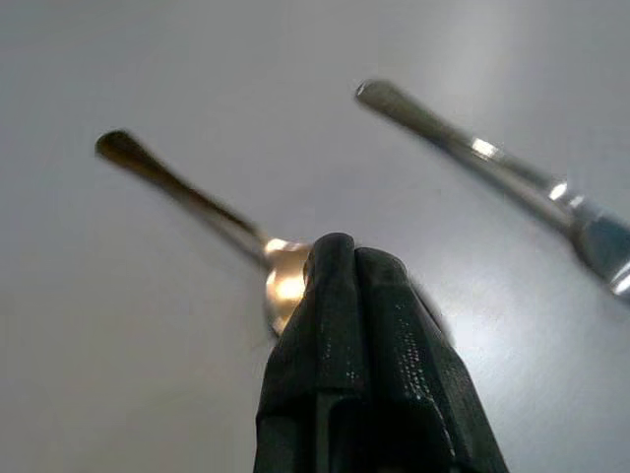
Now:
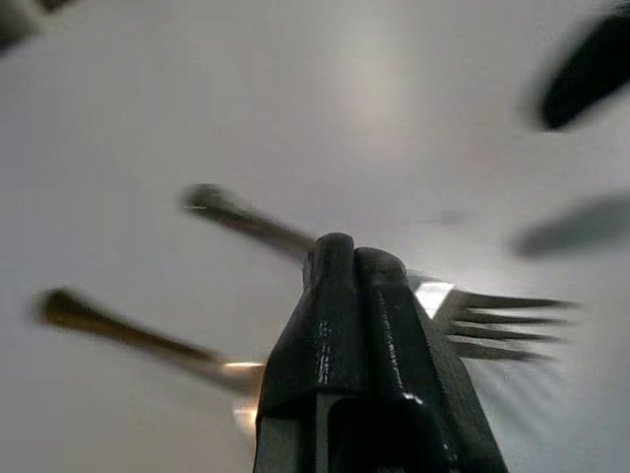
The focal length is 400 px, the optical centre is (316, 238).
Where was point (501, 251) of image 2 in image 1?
out of view
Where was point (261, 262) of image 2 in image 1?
[446, 176]
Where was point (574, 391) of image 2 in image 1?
out of view
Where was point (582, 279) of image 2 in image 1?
out of view
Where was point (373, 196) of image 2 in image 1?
[584, 147]
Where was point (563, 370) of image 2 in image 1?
out of view
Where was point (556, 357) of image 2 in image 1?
out of view
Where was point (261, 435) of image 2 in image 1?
on the gripper
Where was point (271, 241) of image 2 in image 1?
[459, 159]
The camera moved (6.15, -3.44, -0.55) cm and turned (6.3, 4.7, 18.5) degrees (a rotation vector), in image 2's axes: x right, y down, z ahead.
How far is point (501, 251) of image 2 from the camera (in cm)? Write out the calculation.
Match in image 1: out of view, so can't triangulate
Depth ≈ 16.2 cm
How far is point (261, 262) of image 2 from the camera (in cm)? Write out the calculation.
Match in image 1: (446, 176)
Lens distortion: small
With the camera's turn undone = (446, 176) rotated by (-6.3, -4.7, -18.5) degrees = (391, 189)
Disparity in x = 391 - 261 = 130 px
Pixels from centre = 391 - 316 = 75 px
Depth = (focal length * move right - pixels from centre * move ahead) / disparity = (400 * 6.15 - 75 * (-0.55)) / 130 = (2460 - (-41.25)) / 130 = 2501.25 / 130 = 19.2 cm
